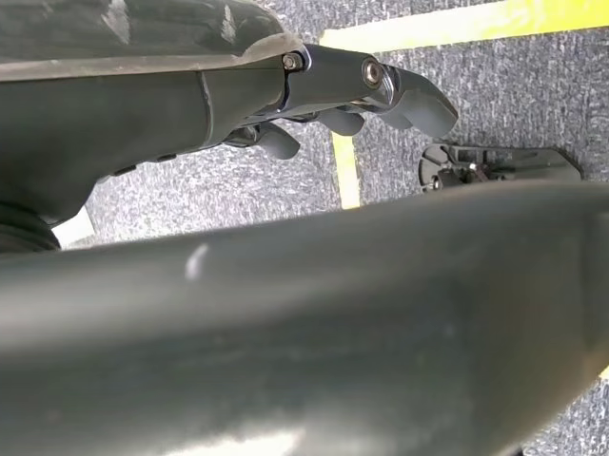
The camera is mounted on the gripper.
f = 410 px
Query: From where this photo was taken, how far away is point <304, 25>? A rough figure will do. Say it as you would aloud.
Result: thirty-one inches
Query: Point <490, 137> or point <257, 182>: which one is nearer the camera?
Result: point <490, 137>
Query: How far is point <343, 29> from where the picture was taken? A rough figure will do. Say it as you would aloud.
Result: twenty-nine inches
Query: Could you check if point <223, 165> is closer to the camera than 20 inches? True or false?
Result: false
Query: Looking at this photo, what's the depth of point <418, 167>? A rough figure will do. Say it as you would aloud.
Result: thirty inches
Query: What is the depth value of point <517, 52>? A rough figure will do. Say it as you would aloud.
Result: twenty-three inches
